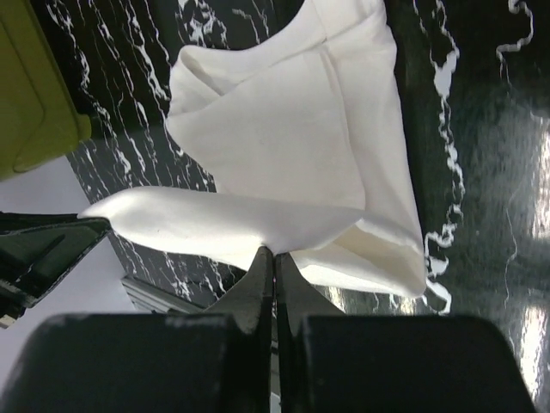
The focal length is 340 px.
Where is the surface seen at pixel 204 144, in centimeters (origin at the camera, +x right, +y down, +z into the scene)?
(-8.0, -7.2, 36.6)

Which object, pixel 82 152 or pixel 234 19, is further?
pixel 82 152

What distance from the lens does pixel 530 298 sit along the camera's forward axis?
0.26 metres

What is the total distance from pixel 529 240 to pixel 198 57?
321 mm

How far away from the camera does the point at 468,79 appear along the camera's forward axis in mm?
212

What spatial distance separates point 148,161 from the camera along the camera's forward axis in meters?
0.50

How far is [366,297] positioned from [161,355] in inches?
13.97

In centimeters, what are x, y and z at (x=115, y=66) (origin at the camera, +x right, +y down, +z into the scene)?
(-21.1, -18.6, 43.1)

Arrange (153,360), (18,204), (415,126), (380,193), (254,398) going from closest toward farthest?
(153,360), (254,398), (415,126), (380,193), (18,204)

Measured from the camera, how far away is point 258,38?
289 mm

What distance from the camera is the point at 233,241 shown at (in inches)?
7.34

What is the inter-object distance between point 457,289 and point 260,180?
0.21m

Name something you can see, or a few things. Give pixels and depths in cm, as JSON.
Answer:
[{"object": "cream t-shirt", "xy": [284, 129], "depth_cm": 30.5}]

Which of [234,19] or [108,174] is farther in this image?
[108,174]

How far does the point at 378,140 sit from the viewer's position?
0.854 ft

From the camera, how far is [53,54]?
0.51m

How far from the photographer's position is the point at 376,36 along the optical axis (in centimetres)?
22.5

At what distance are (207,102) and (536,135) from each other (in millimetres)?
276
